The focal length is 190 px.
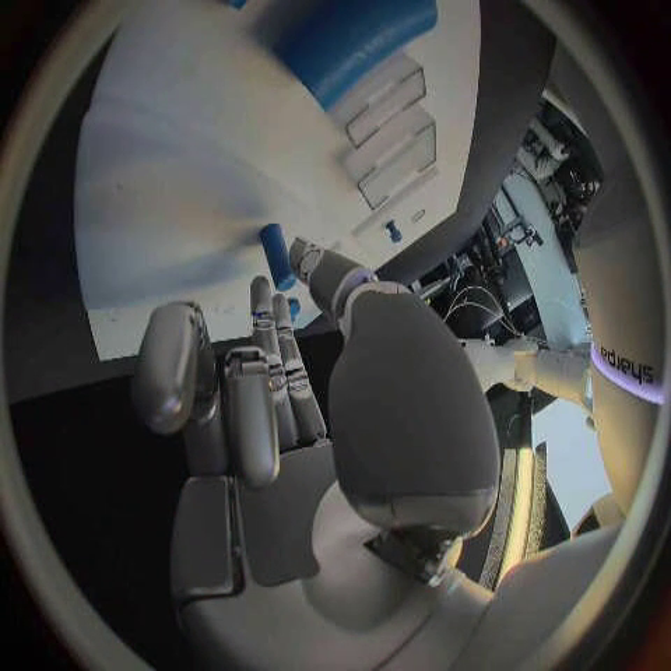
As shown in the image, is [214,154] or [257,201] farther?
[257,201]

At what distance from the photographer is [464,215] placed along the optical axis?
31.5 centimetres

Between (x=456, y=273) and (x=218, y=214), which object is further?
(x=456, y=273)

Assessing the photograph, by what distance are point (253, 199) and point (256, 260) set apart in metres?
0.06

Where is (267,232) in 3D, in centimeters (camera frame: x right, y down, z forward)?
(-4.4, -5.8, 12.1)

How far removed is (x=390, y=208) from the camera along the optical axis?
0.594 feet

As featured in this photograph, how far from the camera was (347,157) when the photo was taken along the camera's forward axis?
0.11 meters

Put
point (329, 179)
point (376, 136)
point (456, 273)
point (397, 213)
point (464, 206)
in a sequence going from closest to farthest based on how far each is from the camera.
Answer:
point (376, 136)
point (329, 179)
point (397, 213)
point (464, 206)
point (456, 273)

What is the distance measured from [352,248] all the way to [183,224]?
18.6 cm

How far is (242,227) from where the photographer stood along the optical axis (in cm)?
12.1

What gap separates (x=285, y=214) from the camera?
13.3 cm

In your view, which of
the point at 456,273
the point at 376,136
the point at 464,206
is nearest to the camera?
the point at 376,136

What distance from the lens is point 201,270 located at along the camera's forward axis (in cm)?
13.0

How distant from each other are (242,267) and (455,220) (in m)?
0.40

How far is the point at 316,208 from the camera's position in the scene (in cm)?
14.3

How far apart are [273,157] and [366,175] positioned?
0.06 meters

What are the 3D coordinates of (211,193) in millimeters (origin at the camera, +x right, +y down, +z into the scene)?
(-70, -66, 85)

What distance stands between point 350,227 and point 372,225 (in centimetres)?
3.0

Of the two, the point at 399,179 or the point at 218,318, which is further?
the point at 218,318

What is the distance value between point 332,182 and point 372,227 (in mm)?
89

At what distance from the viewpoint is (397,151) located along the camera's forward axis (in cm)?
10.2

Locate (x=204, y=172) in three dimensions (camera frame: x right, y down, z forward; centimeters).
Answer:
(-6.7, -7.0, 7.3)

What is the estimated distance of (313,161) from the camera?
0.340 feet
